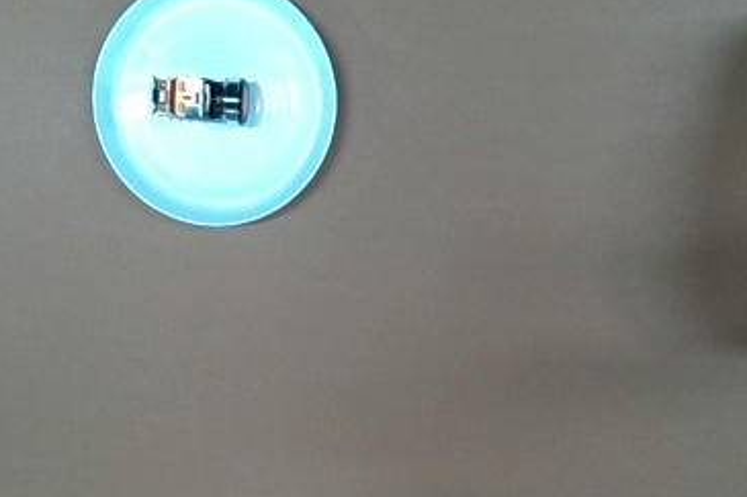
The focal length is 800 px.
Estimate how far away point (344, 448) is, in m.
0.652
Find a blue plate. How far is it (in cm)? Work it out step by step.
Position in the image: (207, 25)
Edge pixels: (93, 100), (336, 100)
Size in the image = 336 − 93 = 243 px
Physical size ≈ 18.4 cm
Distance = focal length × physical size / size in the image = 800 × 18.4 / 243 = 60.6 cm
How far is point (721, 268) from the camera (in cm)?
61.2
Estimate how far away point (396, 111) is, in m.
0.603
